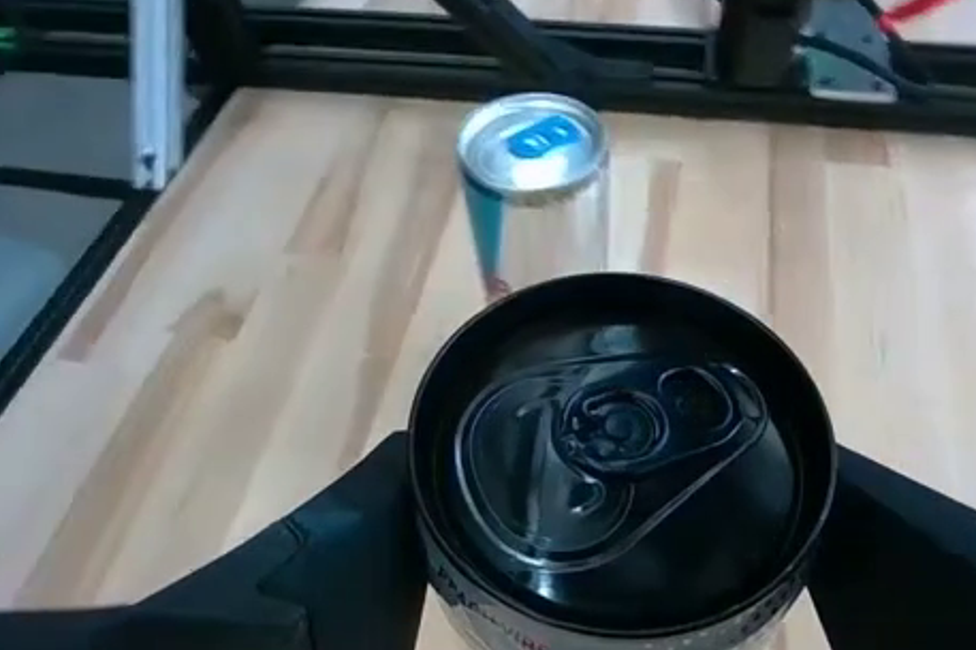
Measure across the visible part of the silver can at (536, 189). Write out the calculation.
Actual size ≈ 5.0 cm
Edges: (466, 203), (607, 177)
Size in pixels = sqrt((607 - 466)^2 + (203 - 177)^2) = 143 px
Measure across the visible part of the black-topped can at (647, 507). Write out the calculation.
Actual size ≈ 4.9 cm
Edges: (419, 507), (827, 507)
Size in pixels = 827 - 419 = 408 px
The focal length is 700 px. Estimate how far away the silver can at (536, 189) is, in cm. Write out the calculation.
Depth = focal length * actual size / size in pixels = 700 * 5.0 / 143 = 24.5 cm
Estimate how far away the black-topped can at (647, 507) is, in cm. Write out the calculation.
Depth = focal length * actual size / size in pixels = 700 * 4.9 / 408 = 8.4 cm
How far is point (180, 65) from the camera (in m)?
0.447
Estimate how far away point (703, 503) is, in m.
0.083
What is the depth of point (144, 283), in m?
0.389
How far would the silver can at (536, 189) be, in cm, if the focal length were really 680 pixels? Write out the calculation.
Depth = focal length * actual size / size in pixels = 680 * 5.0 / 143 = 23.8 cm
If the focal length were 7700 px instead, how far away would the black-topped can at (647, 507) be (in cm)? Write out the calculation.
Depth = focal length * actual size / size in pixels = 7700 * 4.9 / 408 = 92.5 cm
